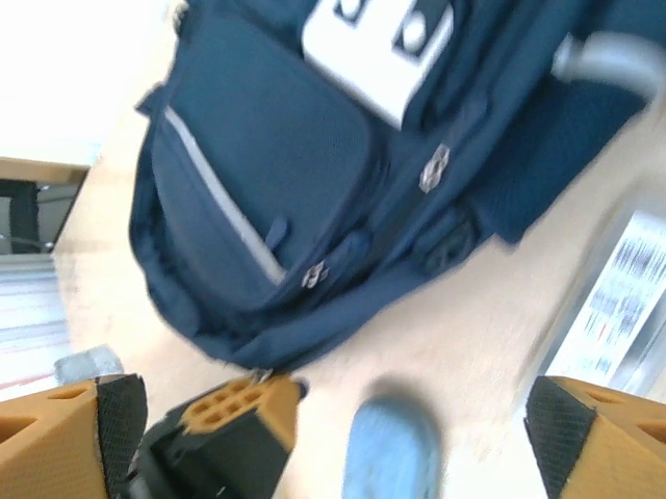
**Question:** Is it more than 40 cm from the camera to pixel (475,384)? (Y/N)
**Answer:** N

**Question:** Which of the two, pixel (346,405) or pixel (649,306), is further from the camera?
**Answer:** Pixel (346,405)

**Question:** what depth is pixel (519,124) at
Measure in cm.
**Answer:** 19.4 cm

**Question:** In this picture, how far from the camera is pixel (413,55), in cm?
**Answer:** 21.8 cm

